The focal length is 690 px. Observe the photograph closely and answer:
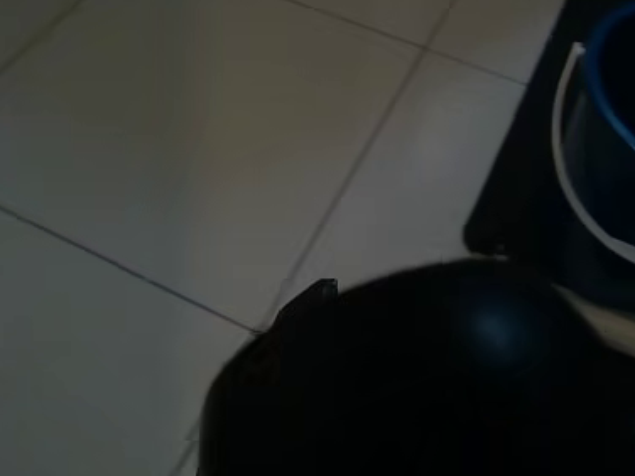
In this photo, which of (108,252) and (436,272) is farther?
(108,252)

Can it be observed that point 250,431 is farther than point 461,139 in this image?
No

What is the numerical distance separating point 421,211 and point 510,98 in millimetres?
281

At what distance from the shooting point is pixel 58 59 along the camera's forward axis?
107.9 centimetres

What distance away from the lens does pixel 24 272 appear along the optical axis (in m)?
0.885

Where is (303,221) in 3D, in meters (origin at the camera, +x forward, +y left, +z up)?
(0.937, 0.019, 0.022)

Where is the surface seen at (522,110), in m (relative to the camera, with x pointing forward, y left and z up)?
(1.050, -0.324, 0.201)

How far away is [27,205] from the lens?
93.4cm

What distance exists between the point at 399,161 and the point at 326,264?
0.206m

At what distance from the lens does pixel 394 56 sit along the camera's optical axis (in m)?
1.116

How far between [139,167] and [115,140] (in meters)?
0.064

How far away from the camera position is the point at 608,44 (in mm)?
773

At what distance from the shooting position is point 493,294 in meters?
0.074

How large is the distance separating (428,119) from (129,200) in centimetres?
46.3

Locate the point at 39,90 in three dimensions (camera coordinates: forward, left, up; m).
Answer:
(1.043, 0.426, 0.227)

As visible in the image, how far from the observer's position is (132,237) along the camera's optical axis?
914mm

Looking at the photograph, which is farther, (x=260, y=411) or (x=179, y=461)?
(x=179, y=461)

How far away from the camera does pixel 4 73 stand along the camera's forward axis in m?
1.059

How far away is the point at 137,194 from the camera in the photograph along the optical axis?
950 mm

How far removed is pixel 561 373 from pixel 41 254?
35.96 inches
